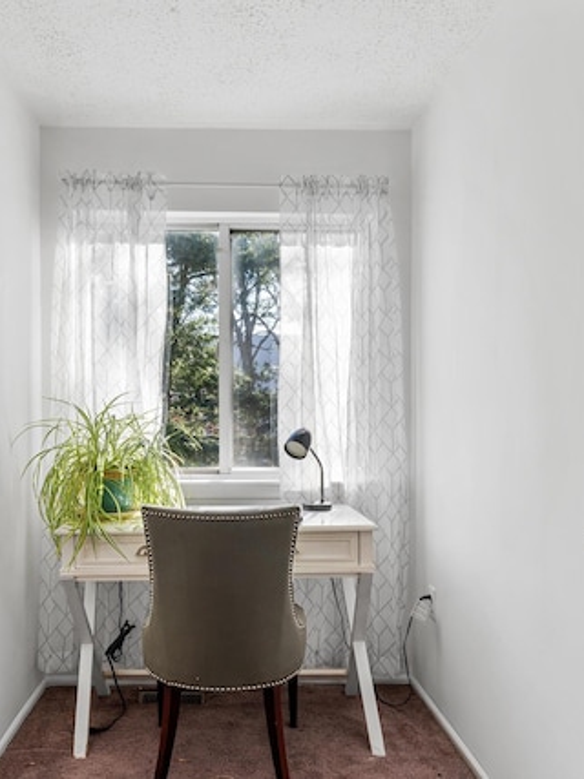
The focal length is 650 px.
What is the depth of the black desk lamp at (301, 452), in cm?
268.9
